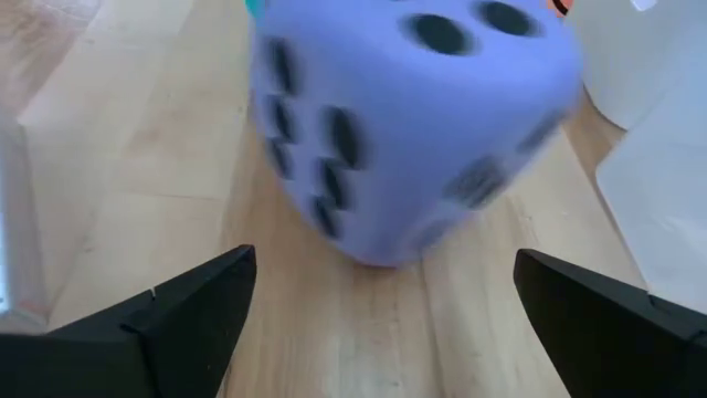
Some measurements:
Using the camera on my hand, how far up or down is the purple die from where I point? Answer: 49 mm up
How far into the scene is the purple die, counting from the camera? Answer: 92 mm
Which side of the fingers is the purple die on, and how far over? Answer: 6 mm to the right
